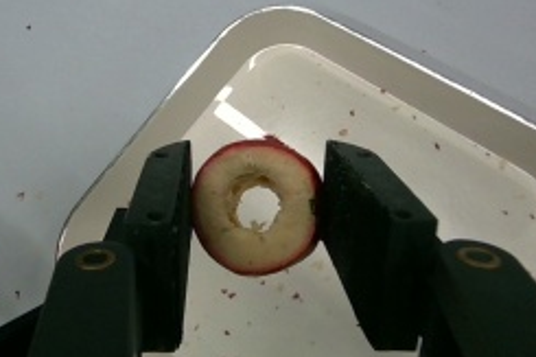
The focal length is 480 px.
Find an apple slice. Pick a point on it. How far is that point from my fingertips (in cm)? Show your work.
Where the fingertips would meet: at (255, 176), depth ≈ 11.2 cm
Apple slice: at (252, 165), depth ≈ 8.5 cm
Forward = object depth - fingertip depth = 8.5 - 11.2 = -2.7 cm
Right of the fingertips ≈ -0.3 cm
Down from the fingertips ≈ -0.4 cm
Distance = √(forward² + right² + down²) = √((-2.7)² + (-0.3)² + (-0.4)²) = 2.7 cm
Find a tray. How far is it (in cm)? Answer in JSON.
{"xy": [298, 79], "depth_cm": 19.9}
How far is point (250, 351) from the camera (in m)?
0.169
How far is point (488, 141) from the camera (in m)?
0.163
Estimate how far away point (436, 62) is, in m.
0.185
